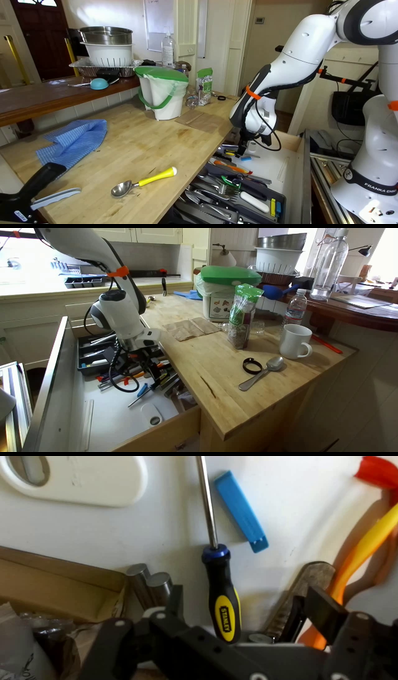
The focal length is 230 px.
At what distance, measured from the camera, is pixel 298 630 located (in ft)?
0.624

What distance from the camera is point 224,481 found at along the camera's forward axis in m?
0.150

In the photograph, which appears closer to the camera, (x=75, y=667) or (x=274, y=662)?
(x=274, y=662)

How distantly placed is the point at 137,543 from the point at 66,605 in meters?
0.073

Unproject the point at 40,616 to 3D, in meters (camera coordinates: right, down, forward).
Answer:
(-0.113, 0.034, 0.162)

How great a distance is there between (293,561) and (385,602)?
3.03 inches

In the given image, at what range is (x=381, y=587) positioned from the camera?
176mm

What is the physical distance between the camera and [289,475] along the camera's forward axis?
0.153 metres

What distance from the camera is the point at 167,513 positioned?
0.565 ft

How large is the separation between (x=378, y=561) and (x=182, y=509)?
158 mm

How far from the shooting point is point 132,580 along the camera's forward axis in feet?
0.611

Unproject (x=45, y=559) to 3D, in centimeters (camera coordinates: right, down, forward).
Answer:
(-13.4, -0.8, 19.7)

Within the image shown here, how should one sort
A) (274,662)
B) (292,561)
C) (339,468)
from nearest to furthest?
(274,662) < (339,468) < (292,561)

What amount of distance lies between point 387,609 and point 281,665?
0.503 feet

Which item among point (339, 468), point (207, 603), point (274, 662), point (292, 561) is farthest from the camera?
point (207, 603)

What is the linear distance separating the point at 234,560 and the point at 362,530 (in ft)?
0.318

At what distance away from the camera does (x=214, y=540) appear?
0.555 ft

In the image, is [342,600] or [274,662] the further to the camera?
[342,600]

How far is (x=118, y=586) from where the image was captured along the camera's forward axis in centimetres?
20.8

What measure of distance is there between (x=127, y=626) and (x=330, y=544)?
15.9 centimetres

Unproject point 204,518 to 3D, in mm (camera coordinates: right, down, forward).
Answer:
(3, -38, 173)

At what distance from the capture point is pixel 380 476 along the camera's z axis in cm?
14.6
